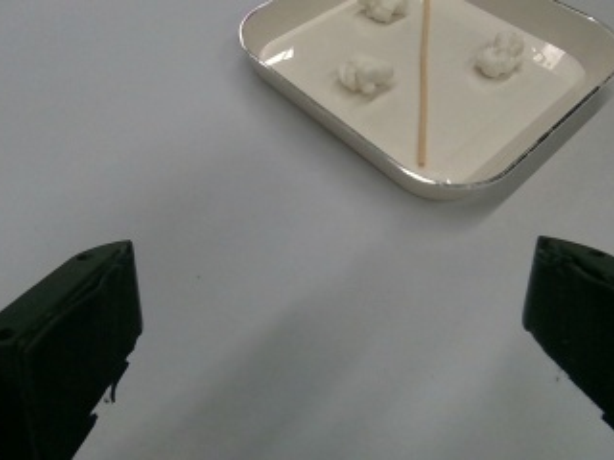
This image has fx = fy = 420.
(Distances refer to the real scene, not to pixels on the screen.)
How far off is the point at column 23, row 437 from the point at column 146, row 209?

Approximately 12.5 cm.

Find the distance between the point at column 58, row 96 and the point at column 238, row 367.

They're about 16.8 cm apart.

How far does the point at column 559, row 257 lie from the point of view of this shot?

It's roughly 8.3 cm from the lens.

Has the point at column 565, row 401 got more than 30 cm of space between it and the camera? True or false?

False

